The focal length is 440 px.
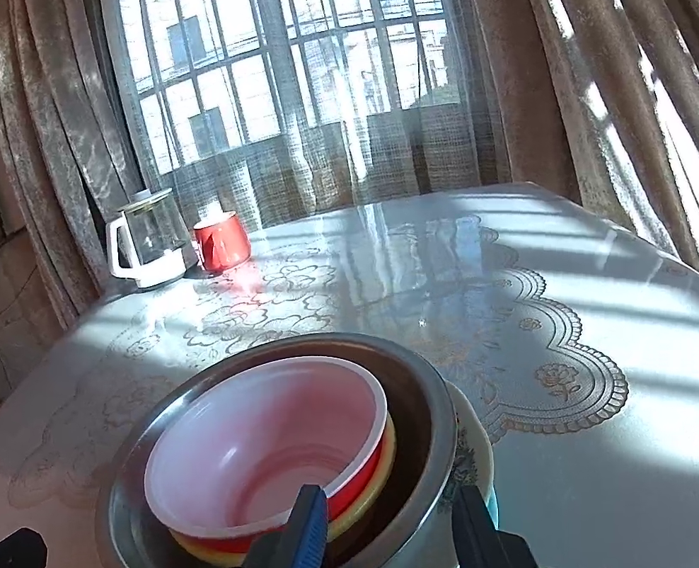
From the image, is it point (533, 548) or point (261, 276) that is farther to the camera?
point (261, 276)

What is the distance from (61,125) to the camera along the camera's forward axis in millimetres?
982

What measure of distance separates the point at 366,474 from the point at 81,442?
354mm

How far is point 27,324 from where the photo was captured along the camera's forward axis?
138.2 centimetres

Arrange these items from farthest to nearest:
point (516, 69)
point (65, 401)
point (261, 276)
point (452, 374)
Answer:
point (516, 69) > point (261, 276) > point (65, 401) > point (452, 374)

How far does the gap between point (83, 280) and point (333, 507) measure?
1405mm

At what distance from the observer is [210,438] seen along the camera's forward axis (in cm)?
20.8

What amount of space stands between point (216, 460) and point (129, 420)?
21.9 cm

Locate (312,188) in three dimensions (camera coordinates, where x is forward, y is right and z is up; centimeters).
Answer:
(120.1, -10.5, 27.1)

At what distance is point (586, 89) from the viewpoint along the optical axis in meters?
0.80

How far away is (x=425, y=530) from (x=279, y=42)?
52.38 inches

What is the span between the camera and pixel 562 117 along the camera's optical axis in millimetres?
920

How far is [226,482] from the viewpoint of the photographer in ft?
0.66

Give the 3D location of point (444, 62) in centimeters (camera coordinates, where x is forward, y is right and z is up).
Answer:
(108.1, 24.1, 62.8)

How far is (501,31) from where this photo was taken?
88.8 cm

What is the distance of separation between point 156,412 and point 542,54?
108.4 centimetres

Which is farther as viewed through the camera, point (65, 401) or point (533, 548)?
point (65, 401)

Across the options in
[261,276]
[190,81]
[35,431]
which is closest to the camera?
[35,431]

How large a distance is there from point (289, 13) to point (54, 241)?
3.226 feet

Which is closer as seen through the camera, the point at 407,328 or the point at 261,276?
the point at 407,328

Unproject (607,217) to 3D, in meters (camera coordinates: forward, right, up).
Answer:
(0.883, 0.587, 0.185)

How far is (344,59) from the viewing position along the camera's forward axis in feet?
3.64

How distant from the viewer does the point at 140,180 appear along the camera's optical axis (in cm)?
115.8
